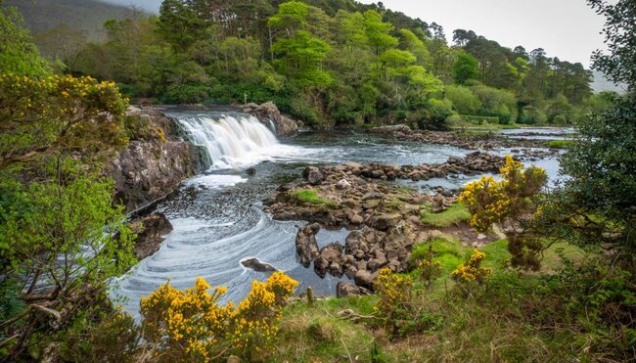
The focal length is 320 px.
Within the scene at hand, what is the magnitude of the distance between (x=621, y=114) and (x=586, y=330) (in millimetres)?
3566

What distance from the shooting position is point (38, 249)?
201 inches

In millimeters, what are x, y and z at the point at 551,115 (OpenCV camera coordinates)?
(44044, -12373, 61219)

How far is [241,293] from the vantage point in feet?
28.6

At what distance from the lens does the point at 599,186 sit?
5.23 m

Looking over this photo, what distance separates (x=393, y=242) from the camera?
11039 millimetres

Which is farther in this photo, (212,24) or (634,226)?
(212,24)

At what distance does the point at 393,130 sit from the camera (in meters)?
40.6

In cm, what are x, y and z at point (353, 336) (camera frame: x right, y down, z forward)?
(63, 273, 573)

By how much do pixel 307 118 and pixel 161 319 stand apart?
126 feet

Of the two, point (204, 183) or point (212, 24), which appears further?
point (212, 24)

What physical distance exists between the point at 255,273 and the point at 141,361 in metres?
5.54

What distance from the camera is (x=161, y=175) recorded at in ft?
53.6

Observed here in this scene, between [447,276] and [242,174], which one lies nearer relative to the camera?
[447,276]

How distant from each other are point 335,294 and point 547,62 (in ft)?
301

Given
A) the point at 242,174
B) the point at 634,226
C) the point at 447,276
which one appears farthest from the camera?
the point at 242,174

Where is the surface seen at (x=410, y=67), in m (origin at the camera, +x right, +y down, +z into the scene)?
(13.61, -16.85, 47.75)

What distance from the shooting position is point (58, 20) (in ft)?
215

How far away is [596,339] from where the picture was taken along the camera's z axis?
13.0 ft

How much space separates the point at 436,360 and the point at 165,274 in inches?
314

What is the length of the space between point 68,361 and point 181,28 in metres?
49.3

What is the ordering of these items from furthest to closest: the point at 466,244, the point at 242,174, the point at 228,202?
the point at 242,174 → the point at 228,202 → the point at 466,244

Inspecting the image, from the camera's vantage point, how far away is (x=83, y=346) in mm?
4164
